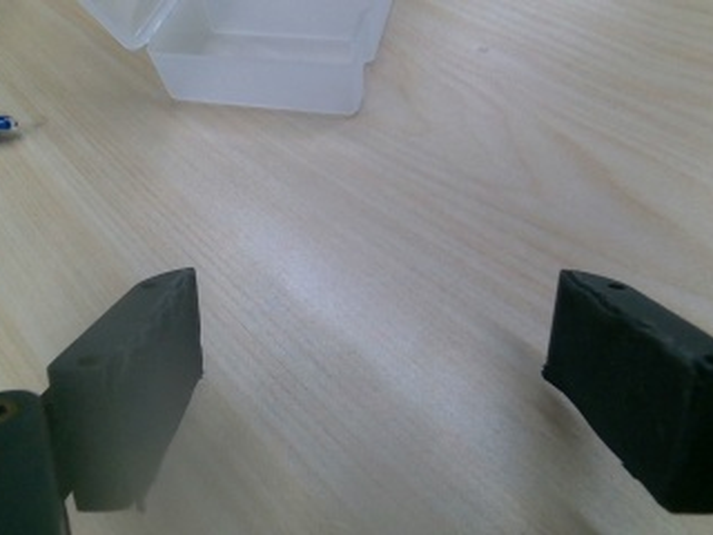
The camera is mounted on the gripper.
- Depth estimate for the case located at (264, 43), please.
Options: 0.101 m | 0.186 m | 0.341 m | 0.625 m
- 0.186 m
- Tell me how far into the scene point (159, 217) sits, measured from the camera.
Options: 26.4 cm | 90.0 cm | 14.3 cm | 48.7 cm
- 14.3 cm
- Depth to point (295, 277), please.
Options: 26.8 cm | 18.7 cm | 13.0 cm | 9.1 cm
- 13.0 cm
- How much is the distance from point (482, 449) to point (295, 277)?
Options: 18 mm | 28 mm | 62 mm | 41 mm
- 62 mm
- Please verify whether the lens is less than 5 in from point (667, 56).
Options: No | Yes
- No
